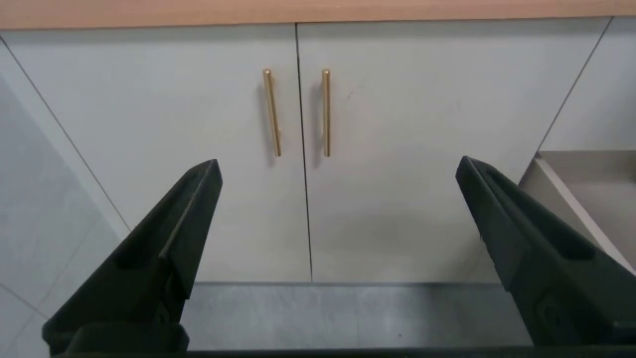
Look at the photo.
[request] Please determine whether the cabinet doors at (297,149) is closer to the camera than the surface at (278,225).
A: Yes
B: No
[reply] A
[request] Tell me: the surface at (100,211) or the surface at (231,67), which is nearer the camera?
A: the surface at (231,67)
B: the surface at (100,211)
[reply] A
[request] Is the surface at (374,167) located more distant from the camera compared to the surface at (265,327)?
A: No
B: Yes
[reply] A
[request] In this picture, how far from the camera is the surface at (28,326)?
A: 107.0 cm
B: 49.4 cm
[reply] B
[request] Tell me the distance from the camera to the surface at (335,250).
A: 325.3 cm
B: 155.4 cm
C: 74.2 cm
D: 35.4 cm
[reply] C
[request] Using depth, how far is the cabinet doors at (297,149) from the surface at (335,250)?
A: 58.3 cm
B: 30.2 cm
[reply] B
[request] how far away is the surface at (265,327) from the surface at (28,326)
A: 28.8 cm
B: 16.8 cm
C: 84.7 cm
D: 49.4 cm
[reply] D
